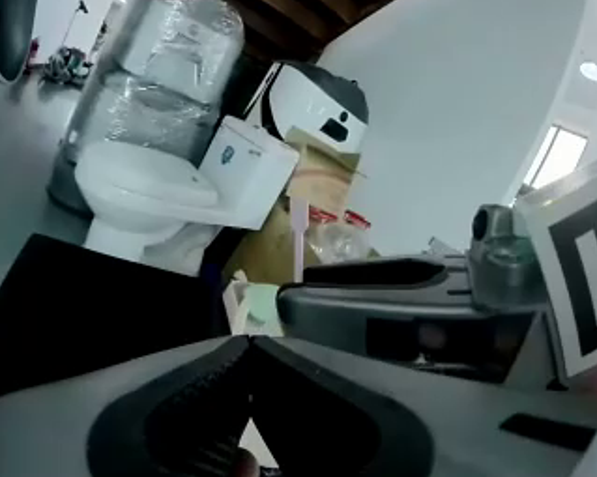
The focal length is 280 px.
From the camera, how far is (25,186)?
37.27 inches

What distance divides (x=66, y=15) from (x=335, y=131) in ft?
13.62

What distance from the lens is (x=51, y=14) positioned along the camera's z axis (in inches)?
76.01

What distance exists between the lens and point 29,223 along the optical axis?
822 mm

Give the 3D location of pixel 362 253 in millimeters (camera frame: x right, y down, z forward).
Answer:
(294, 71, 1328)

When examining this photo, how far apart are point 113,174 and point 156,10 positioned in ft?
2.27

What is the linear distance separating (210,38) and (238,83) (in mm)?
745

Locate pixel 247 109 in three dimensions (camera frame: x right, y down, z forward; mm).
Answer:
(-249, -670, 1354)

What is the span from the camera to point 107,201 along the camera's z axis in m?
0.68

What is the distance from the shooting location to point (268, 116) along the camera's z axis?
1.26 metres

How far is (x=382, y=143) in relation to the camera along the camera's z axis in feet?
4.74

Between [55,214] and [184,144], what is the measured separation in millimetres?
666

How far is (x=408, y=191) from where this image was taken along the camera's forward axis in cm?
130.7

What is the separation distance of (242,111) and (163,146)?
58.0 cm

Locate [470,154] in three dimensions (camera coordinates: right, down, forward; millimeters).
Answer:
(743, -336, 1116)

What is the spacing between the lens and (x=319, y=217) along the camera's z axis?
3.863ft

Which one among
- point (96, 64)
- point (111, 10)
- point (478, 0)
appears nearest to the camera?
point (96, 64)

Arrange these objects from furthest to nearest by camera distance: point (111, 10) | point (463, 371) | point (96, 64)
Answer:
point (111, 10) → point (96, 64) → point (463, 371)

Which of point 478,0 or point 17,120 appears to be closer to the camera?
point 478,0

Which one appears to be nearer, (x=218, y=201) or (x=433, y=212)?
(x=218, y=201)

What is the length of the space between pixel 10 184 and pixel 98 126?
22.66 inches

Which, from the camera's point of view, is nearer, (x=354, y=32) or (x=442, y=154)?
(x=442, y=154)

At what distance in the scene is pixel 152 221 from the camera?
0.81 metres
